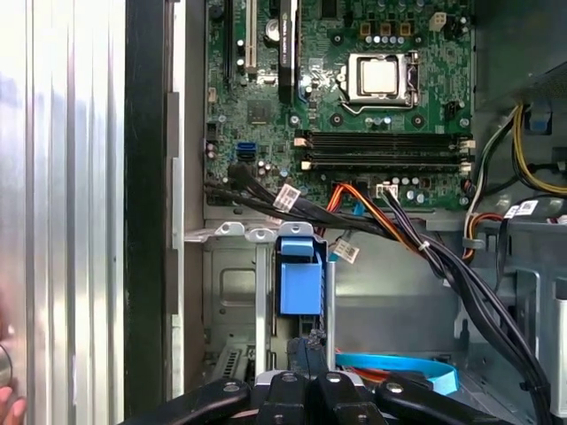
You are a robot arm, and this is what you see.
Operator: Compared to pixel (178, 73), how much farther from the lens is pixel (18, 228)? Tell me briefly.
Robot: Estimated 16.5 centimeters.
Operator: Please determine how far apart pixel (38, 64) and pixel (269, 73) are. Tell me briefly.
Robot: Just about 22.5 centimeters.
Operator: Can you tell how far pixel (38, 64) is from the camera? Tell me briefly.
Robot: About 33.5 centimeters from the camera.
